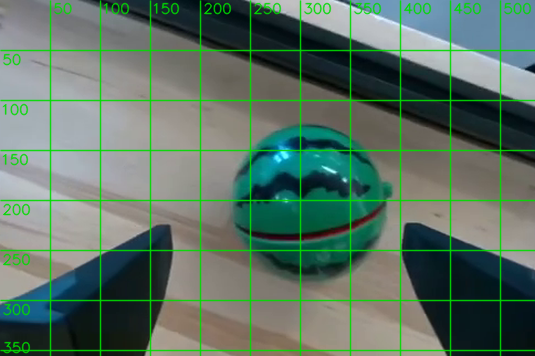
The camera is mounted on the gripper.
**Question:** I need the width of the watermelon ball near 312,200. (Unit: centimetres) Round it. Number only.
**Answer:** 6

